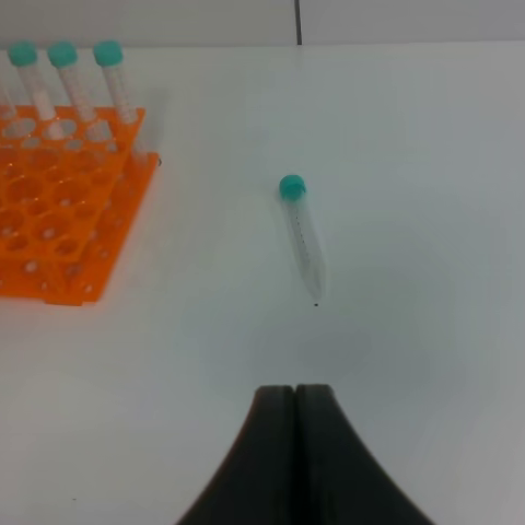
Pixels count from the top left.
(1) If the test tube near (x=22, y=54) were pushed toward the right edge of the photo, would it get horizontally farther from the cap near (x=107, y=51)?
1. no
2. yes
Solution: 1. no
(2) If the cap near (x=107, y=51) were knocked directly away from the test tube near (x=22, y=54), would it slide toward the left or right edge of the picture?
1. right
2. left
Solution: 1. right
